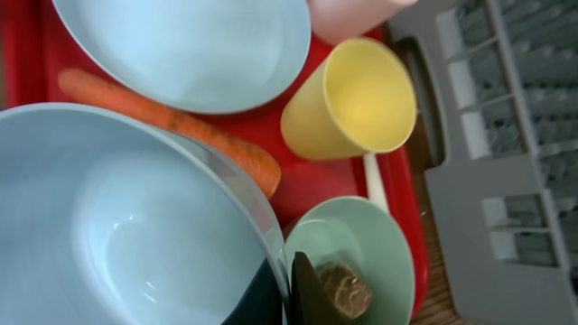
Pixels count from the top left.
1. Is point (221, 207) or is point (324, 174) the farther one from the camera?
point (324, 174)
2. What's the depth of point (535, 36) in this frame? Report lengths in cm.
35.9 cm
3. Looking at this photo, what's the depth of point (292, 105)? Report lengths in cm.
22.3 cm
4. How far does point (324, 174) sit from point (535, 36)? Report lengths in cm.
33.6 cm
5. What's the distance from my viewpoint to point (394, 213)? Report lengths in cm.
28.9 cm
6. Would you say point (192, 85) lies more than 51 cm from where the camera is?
nope
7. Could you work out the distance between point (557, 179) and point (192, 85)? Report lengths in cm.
48.3 cm
